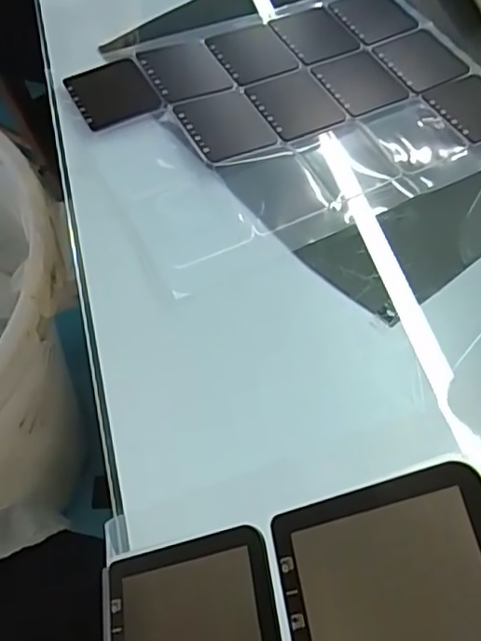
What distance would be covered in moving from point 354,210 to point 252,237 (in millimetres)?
66

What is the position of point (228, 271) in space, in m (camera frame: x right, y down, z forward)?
(-0.006, -0.027, 0.320)

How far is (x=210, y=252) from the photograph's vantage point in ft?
1.05

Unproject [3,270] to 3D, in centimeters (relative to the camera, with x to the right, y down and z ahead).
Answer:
(-33.5, -7.1, 83.5)

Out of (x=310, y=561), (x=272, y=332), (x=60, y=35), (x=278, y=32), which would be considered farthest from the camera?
(x=60, y=35)

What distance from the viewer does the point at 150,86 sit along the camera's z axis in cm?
38.5

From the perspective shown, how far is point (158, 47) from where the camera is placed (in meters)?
0.41

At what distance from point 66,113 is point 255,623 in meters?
0.34

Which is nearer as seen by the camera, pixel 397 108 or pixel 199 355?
pixel 199 355

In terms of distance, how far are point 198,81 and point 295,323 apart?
181 millimetres

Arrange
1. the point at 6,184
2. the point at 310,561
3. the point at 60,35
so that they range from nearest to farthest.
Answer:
the point at 310,561 → the point at 6,184 → the point at 60,35

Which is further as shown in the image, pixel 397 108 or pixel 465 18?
pixel 465 18

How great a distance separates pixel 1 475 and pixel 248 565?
55.7 centimetres

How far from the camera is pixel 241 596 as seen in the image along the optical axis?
136 millimetres

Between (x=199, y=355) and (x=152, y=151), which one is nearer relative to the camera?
(x=199, y=355)

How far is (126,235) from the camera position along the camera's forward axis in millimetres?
333

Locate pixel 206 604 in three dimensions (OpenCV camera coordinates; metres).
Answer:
(-0.008, 0.068, 0.141)

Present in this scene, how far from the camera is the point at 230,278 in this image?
0.32 meters

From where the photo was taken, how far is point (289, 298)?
32.1 centimetres

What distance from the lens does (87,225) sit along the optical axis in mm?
340

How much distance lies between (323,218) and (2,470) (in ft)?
1.52

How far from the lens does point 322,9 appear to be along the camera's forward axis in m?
0.44

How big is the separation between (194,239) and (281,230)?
0.05 metres
